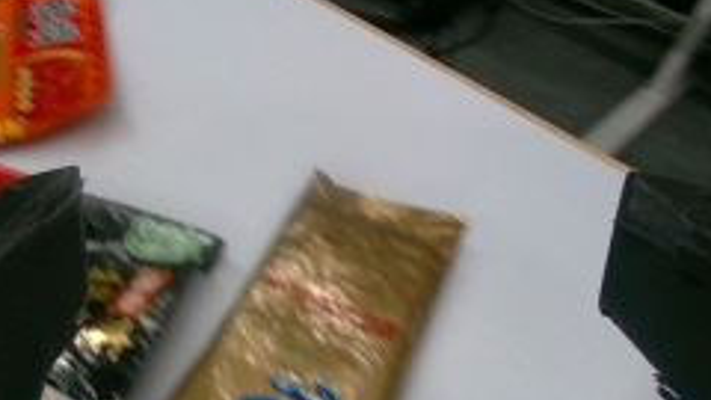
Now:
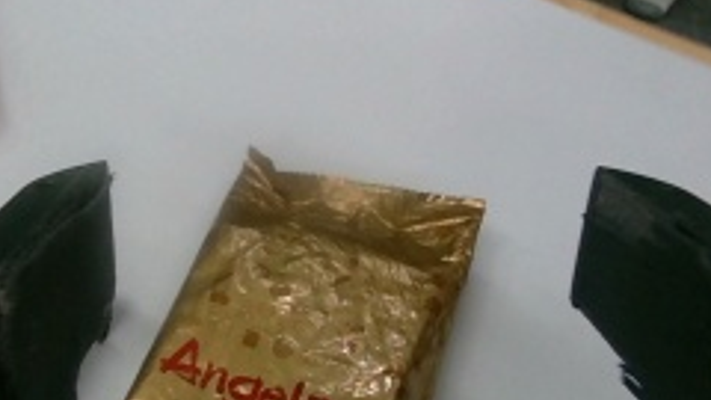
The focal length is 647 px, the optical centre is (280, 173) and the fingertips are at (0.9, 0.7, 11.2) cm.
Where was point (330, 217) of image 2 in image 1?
[365, 218]
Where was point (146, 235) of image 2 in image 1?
[237, 210]
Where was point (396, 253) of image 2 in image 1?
[410, 242]
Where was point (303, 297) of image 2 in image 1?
[351, 255]
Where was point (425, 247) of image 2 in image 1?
[427, 243]
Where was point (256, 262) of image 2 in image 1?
[321, 232]
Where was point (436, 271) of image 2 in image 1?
[436, 254]
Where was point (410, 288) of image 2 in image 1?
[419, 261]
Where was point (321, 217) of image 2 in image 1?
[360, 217]
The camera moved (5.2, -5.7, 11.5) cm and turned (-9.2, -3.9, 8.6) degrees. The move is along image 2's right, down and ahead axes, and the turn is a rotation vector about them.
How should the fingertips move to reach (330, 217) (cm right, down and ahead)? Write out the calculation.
Same point in image 1: (365, 218)
Lens distortion: small
Without the rotation = (365, 218) rotated by (9.2, 3.9, -8.6) degrees = (409, 97)
Parallax in y = 97 − 217 = -120 px
Pixels from centre = 97 − 173 = -76 px
Depth = (focal length × move down − pixels from centre × move ahead) / parallax = (647 × (-5.7) − (-76) × 11.5) / (-120) = (-3687.9 − (-874)) / (-120) = -2813.9 / (-120) = 23.4 cm
Right of the camera = (x − centre x) × depth / focal length = (330 − 280) × 23.4 / 647 = 1.8 cm
Down from the camera = (y − centre y) × depth / focal length = (217 − 173) × 23.4 / 647 = 1.6 cm
Offset = (right, down, depth) − fingertips = (1.8, 1.6, 23.4) − (0.9, 0.7, 11.2) = (0.9, 0.9, 12.2) cm
Would closing now pinch that exact spot? no
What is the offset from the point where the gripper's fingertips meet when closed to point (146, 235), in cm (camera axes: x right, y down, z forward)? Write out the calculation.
Same point in image 1: (237, 210)
Lens distortion: small
Without the rotation = (237, 210) rotated by (9.2, 3.9, -8.6) degrees = (279, 109)
Parallax in x = 279 − 146 = 133 px
Pixels from centre = 279 − 280 = -1 px
Depth = (focal length × move right − pixels from centre × move ahead) / parallax = (647 × 5.2 − (-1) × 11.5) / 133 = (3364.4 − (-11.5)) / 133 = 3375.9 / 133 = 25.4 cm
Right of the camera = (x − centre x) × depth / focal length = (146 − 280) × 25.4 / 647 = -5.3 cm
Down from the camera = (y − centre y) × depth / focal length = (235 − 173) × 25.4 / 647 = 2.4 cm
Offset = (right, down, depth) − fingertips = (-5.3, 2.4, 25.4) − (0.9, 0.7, 11.2) = (-6.2, 1.7, 14.2) cm
Would closing now pinch that exact spot? no
